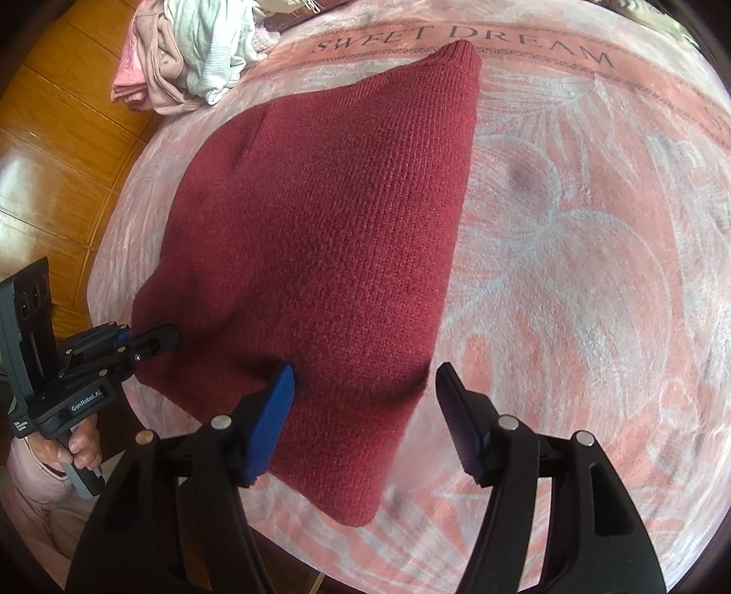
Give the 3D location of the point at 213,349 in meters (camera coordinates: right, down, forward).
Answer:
(-0.093, 0.030, 0.149)

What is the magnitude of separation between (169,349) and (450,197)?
0.202 meters

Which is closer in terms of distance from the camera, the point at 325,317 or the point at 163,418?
the point at 325,317

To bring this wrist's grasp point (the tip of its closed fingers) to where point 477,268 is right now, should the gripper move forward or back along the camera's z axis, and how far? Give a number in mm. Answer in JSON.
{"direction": "forward", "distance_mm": 22}

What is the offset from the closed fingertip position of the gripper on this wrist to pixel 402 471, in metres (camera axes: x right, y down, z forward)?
(0.019, 0.062, 0.010)

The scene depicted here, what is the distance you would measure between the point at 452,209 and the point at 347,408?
104mm

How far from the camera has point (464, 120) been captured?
0.448ft

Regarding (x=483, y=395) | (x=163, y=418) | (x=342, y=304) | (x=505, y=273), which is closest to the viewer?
(x=483, y=395)

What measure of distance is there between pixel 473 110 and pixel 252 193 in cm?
15.1

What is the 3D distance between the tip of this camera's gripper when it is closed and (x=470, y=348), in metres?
0.057

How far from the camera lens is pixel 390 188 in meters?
0.119

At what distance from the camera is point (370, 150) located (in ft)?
0.422

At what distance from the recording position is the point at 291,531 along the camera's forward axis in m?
0.148

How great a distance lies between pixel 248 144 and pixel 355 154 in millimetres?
112

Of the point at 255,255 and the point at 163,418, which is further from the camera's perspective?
the point at 163,418

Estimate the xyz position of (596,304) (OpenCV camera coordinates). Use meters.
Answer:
(0.126, 0.003, 0.116)

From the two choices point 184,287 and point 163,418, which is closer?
point 184,287

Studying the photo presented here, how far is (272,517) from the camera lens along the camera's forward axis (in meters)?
0.157

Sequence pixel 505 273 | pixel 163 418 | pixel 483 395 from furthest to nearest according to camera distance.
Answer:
pixel 163 418
pixel 505 273
pixel 483 395

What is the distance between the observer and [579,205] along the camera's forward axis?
0.131 meters

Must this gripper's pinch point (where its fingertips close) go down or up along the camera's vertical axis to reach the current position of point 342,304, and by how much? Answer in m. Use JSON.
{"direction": "up", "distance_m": 0.035}

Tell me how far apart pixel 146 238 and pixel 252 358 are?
14.86 inches

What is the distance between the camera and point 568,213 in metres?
0.134

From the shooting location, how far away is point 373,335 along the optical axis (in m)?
0.111

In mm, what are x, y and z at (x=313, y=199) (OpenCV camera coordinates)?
(-27, -50, 133)

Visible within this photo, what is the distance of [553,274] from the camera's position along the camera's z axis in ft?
0.432

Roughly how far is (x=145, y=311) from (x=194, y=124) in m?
0.464
